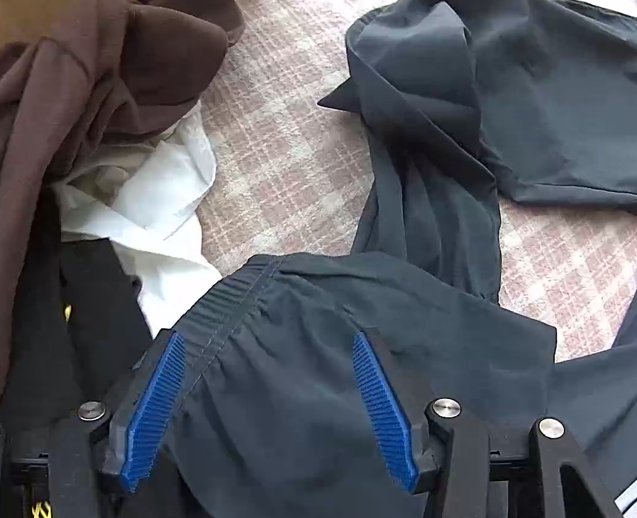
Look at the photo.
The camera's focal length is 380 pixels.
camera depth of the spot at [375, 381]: 3.5 inches
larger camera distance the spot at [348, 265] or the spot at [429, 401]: the spot at [348, 265]
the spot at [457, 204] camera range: 7.8 inches
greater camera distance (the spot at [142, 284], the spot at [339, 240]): the spot at [339, 240]
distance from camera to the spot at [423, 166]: 8.1 inches
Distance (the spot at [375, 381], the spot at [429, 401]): 0.6 inches
